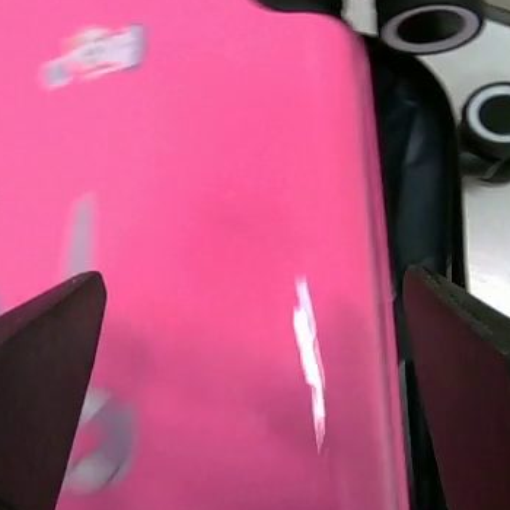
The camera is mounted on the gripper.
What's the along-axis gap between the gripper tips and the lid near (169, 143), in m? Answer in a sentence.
The forward offset of the lid near (169, 143) from the gripper's fingertips along the gripper's pointing direction is 0.085 m.
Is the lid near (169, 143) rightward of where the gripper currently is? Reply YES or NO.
NO
